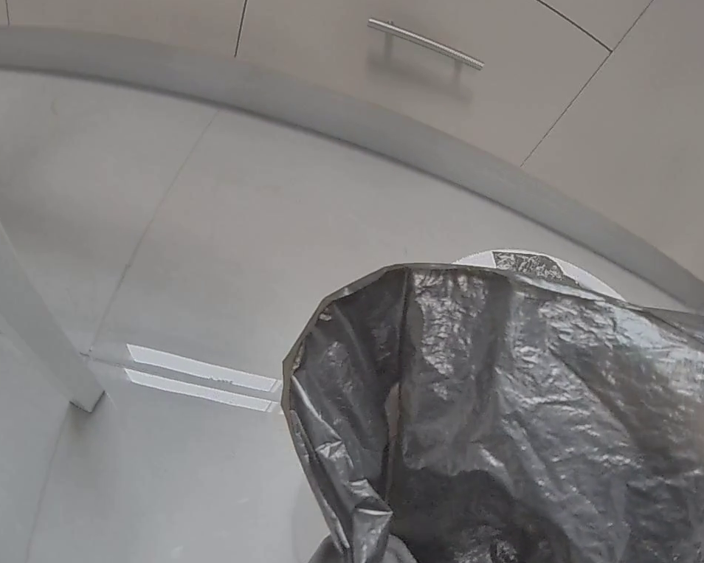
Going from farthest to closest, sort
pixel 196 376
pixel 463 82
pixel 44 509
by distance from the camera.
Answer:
pixel 463 82 → pixel 196 376 → pixel 44 509

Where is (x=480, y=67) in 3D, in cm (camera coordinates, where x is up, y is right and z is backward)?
(27.8, 16.1, -45.1)

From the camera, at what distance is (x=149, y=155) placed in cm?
48.8

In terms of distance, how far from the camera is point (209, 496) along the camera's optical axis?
27.6cm

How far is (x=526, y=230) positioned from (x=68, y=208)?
2.419ft

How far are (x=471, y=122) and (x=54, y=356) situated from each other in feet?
1.87

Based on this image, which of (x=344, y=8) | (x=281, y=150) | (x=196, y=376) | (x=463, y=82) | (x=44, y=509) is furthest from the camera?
(x=281, y=150)

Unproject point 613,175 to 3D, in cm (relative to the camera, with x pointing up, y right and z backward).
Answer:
(19.0, 43.4, -56.2)

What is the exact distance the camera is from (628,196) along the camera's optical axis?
58.6 centimetres

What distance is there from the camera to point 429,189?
2.145 feet

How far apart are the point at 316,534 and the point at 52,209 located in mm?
467

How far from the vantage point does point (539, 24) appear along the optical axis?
413 millimetres

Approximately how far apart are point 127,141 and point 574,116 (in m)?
0.64

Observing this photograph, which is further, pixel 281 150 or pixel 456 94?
pixel 281 150

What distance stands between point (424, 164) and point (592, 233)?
15.16 inches

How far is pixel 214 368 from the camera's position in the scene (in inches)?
13.76

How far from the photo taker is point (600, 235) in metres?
0.71

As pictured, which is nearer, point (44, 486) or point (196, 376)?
point (44, 486)

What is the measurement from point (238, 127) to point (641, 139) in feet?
2.07

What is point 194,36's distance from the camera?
18.22 inches

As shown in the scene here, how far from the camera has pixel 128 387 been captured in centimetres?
30.9

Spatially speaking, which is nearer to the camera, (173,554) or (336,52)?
(173,554)

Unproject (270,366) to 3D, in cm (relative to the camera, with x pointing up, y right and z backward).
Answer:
(-8.4, -8.2, -37.1)
